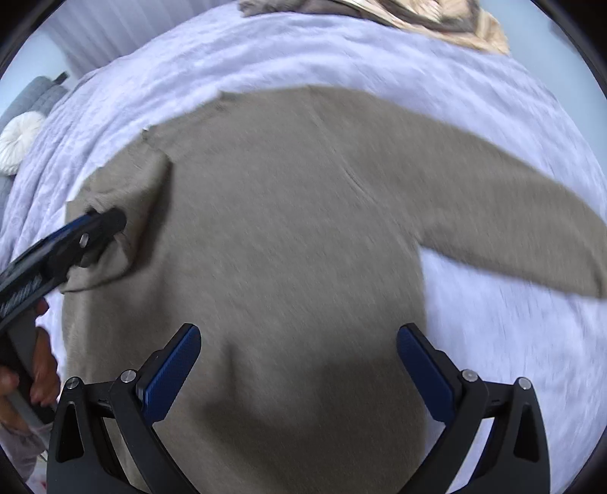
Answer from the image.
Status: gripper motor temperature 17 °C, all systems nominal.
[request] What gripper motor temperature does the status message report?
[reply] 17 °C
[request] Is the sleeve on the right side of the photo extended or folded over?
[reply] The sleeve on the right side is extended outwards.
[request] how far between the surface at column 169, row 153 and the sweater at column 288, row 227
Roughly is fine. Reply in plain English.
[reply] The segment joining the surface at column 169, row 153 and the sweater at column 288, row 227 has a length of 175mm.
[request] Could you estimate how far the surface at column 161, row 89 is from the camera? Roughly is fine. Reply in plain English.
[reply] As far as I can tell, the surface at column 161, row 89 is 270mm from the camera.
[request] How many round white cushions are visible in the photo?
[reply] There is one round white cushion visible.
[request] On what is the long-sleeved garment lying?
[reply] The garment is lying on a pale lilac cover.
